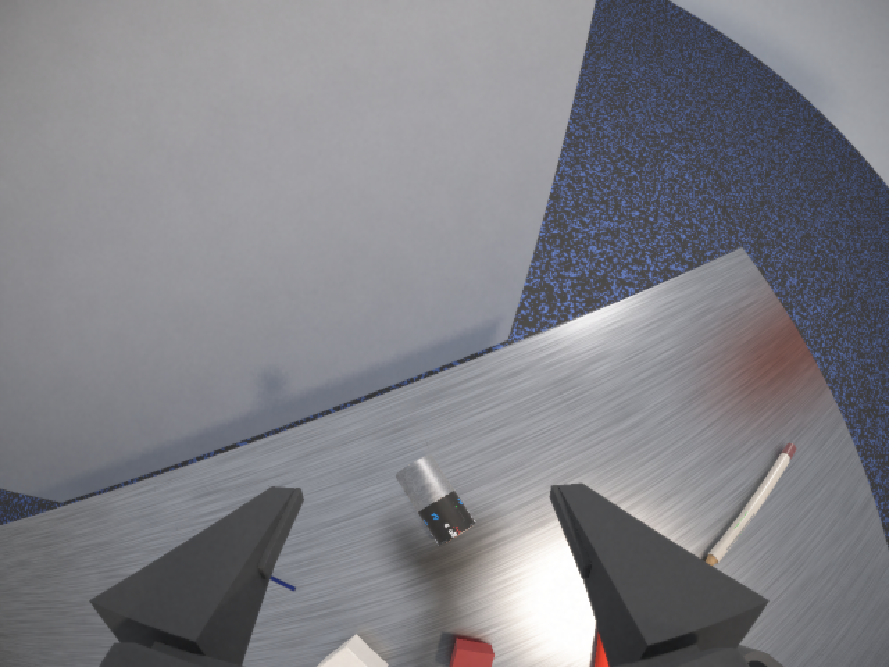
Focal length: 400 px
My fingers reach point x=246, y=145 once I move 21 cm left, 18 cm up and 34 cm forward.
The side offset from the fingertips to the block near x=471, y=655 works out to 2 cm right.
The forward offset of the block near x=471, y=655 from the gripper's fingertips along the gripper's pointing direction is 4 cm.
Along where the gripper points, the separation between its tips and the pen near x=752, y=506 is 9 cm.
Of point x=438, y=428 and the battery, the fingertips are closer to the battery.
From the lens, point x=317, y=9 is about 28 cm away.
